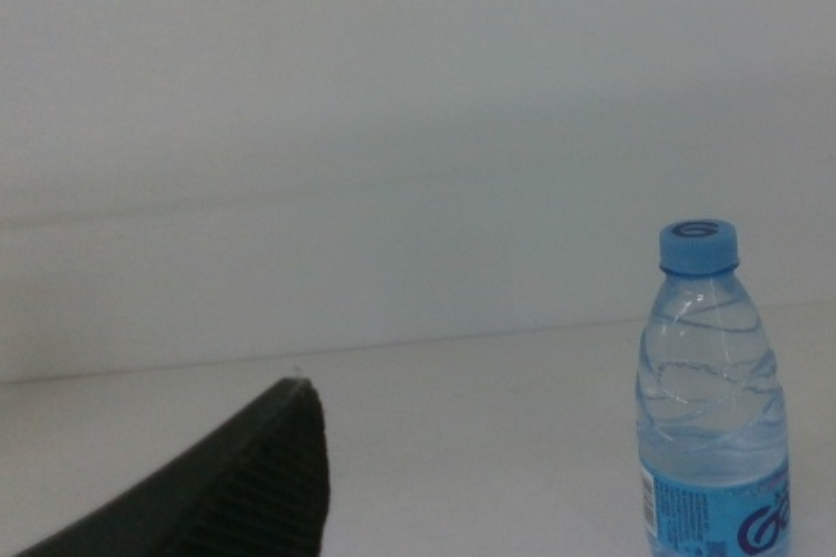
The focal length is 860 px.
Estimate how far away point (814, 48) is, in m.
0.597
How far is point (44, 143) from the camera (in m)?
0.630
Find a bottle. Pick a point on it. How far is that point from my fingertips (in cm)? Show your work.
Where the fingertips would meet: pixel (581, 450), depth: about 11.9 cm
Bottle: pixel (707, 388), depth: about 35.1 cm
Forward = object depth - fingertip depth = 35.1 - 11.9 = 23.2 cm
Right of the fingertips: about 6.6 cm
Down from the fingertips: about 3.7 cm
Total distance = sqrt(forward^2 + right^2 + down^2) = sqrt(23.2^2 + 6.6^2 + 3.7^2) = 24.4 cm
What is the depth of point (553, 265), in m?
0.655
